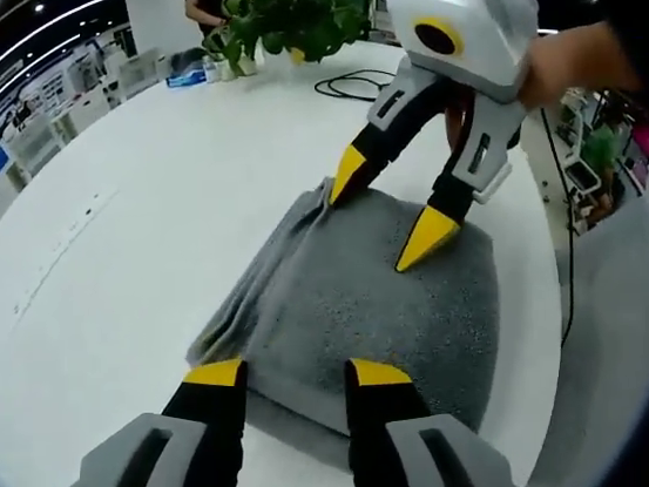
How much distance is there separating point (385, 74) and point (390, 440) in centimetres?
76.4

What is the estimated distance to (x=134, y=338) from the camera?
0.481 ft

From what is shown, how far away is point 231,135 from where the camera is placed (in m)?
0.328

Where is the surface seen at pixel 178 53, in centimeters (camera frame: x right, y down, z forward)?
(-44.1, -60.7, 50.9)

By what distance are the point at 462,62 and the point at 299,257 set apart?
15.8cm

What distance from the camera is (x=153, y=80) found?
160.2 cm

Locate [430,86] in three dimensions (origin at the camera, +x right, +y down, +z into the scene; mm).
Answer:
(74, -107, 134)

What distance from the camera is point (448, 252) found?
0.557ft

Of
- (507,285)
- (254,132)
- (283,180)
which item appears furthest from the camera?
(254,132)

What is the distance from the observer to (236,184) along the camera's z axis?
10.09 inches

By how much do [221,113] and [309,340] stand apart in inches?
16.97

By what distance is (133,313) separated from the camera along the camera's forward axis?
15.9 centimetres

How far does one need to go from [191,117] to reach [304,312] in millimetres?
445

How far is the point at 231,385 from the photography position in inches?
3.17

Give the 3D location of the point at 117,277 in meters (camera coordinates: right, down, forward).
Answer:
(-0.199, 0.032, 0.179)

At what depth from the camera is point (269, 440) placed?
0.117m

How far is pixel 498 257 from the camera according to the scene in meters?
0.211

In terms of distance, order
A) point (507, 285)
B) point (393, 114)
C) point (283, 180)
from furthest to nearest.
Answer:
1. point (283, 180)
2. point (507, 285)
3. point (393, 114)

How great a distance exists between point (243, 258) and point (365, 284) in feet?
0.342

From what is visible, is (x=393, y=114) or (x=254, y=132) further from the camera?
(x=254, y=132)

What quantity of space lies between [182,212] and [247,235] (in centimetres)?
8.5

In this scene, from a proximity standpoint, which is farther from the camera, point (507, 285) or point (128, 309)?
point (507, 285)

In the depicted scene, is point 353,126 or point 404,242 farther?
point 353,126
